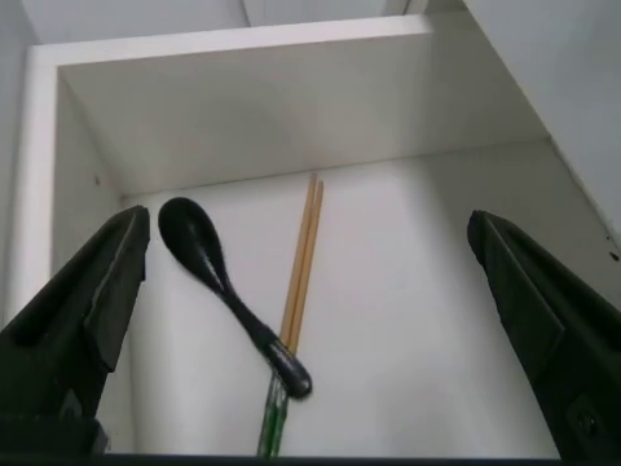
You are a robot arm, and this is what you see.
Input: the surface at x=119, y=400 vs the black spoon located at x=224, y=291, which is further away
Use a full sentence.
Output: Of the surface at x=119, y=400 and the black spoon located at x=224, y=291, the more remote from the camera is the black spoon located at x=224, y=291.
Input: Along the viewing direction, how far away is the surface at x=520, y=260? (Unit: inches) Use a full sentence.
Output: In camera coordinates, the surface at x=520, y=260 has a depth of 4.2 inches.
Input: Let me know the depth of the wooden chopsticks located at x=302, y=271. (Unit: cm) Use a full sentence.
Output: The distance from the camera to the wooden chopsticks located at x=302, y=271 is 33.6 centimetres.
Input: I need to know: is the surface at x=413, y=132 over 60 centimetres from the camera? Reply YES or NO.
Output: NO
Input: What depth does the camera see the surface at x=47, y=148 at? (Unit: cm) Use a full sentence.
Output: The distance from the camera to the surface at x=47, y=148 is 21.4 centimetres.
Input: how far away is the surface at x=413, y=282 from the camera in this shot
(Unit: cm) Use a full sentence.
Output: Looking through the camera, the surface at x=413, y=282 is about 34.9 centimetres away.
